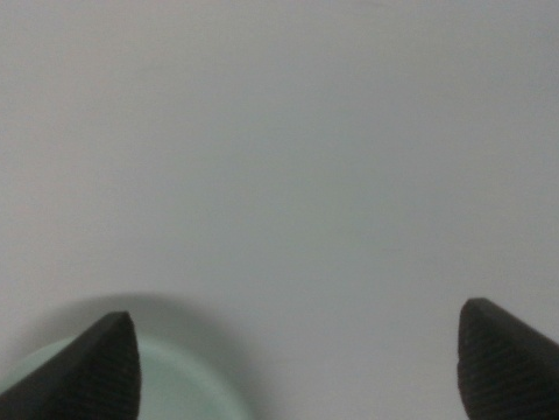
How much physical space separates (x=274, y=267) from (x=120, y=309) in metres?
0.102

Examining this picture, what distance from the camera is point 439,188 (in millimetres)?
327

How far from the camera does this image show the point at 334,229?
0.331 metres

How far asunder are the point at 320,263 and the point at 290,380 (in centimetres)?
7.6

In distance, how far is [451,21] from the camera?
33.1 centimetres

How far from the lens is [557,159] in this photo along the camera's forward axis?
324mm

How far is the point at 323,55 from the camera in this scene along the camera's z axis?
33.6 centimetres

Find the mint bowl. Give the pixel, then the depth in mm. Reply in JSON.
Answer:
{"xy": [164, 379], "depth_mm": 330}

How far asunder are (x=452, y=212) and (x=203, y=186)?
6.19 inches

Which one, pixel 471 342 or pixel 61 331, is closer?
pixel 471 342

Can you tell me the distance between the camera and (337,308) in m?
0.330

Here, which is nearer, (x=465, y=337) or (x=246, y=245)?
(x=465, y=337)

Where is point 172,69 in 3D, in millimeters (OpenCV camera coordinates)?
(-69, -90, 341)

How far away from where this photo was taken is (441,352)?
1.065ft

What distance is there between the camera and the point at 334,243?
0.331m

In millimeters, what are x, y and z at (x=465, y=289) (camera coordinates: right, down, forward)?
(114, 49, 324)

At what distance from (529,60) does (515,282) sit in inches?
5.43
